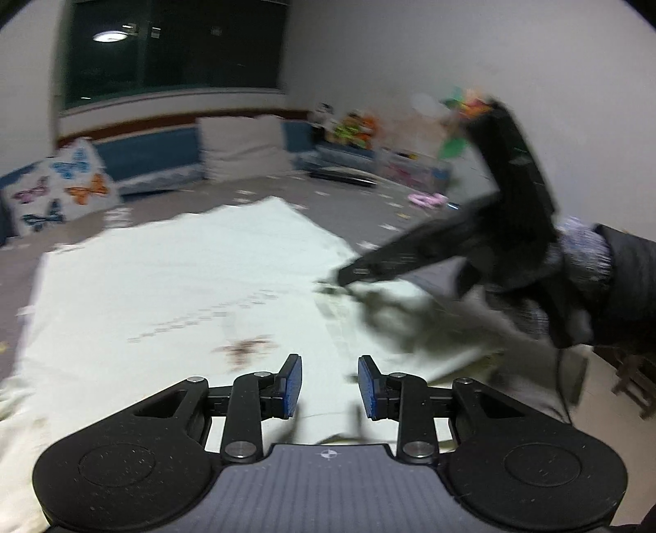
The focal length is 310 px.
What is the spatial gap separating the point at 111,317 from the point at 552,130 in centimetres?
179.8

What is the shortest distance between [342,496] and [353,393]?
15.2cm

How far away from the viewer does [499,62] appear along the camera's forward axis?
114.0 cm

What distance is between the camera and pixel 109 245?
327 mm

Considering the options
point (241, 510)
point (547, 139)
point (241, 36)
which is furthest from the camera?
point (241, 36)

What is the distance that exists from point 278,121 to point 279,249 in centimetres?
187.4

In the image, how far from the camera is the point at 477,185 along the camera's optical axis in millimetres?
1573

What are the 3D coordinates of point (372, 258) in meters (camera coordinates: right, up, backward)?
(0.029, 0.021, -0.213)

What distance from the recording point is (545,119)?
3.596 ft

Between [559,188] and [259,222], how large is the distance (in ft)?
5.091

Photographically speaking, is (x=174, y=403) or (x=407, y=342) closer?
(x=174, y=403)

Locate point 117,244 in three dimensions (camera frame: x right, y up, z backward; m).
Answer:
(-0.285, 0.058, -0.333)

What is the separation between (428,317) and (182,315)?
0.716 ft

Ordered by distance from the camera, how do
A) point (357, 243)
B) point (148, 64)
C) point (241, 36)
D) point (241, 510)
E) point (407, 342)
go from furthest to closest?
point (241, 36), point (148, 64), point (357, 243), point (407, 342), point (241, 510)

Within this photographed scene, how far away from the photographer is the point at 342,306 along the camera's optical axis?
0.898 feet

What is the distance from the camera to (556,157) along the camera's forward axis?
113.4 cm

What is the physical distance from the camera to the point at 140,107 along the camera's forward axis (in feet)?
5.710

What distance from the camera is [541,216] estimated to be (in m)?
0.143

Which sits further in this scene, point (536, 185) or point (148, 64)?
point (148, 64)

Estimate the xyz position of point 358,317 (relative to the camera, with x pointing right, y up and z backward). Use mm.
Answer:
(23, -25, -262)

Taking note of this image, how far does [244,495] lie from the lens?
0.044 m

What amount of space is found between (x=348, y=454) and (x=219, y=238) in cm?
35.9

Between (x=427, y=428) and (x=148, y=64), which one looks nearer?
(x=427, y=428)
